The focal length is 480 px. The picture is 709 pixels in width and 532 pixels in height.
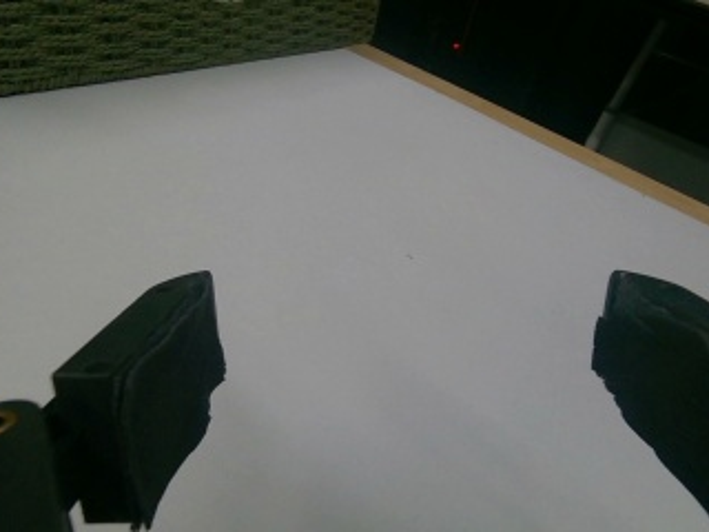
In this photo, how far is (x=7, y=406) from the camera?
2.47 inches

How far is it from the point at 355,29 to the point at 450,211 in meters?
0.284

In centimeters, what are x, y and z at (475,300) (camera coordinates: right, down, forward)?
(6.0, 1.7, 24.0)

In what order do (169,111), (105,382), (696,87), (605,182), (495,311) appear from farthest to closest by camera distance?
(696,87)
(605,182)
(169,111)
(495,311)
(105,382)

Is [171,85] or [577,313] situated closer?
[577,313]

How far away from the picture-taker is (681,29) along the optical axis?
4.506ft

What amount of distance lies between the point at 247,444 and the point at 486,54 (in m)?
1.830

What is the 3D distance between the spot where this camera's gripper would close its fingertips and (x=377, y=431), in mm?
82

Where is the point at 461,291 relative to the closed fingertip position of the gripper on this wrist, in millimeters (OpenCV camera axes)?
(43, 6, 130)

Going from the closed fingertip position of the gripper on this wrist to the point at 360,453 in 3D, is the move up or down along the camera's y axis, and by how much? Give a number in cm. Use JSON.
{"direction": "down", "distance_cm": 5.9}

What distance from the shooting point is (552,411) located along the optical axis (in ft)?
0.649

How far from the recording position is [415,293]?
23.4 cm

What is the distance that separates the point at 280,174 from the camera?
0.290 metres

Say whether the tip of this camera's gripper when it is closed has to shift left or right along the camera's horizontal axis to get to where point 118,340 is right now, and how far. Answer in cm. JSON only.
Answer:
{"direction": "left", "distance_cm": 4.6}

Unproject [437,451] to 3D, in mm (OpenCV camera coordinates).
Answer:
(30, 67, 174)

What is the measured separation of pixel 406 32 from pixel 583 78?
2.362ft

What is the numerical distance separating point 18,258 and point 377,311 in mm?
153

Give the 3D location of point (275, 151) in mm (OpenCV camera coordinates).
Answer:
(-50, -73, 309)

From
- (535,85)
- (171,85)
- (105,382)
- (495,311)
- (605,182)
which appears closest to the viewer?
(105,382)

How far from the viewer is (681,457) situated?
0.239 feet

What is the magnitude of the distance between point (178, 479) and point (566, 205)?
0.295 metres

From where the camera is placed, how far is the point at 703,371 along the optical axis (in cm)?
6.9

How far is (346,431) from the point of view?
17.2 centimetres

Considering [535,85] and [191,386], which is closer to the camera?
[191,386]

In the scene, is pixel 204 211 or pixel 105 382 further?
pixel 204 211

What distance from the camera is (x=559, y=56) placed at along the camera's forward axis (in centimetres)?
154.3
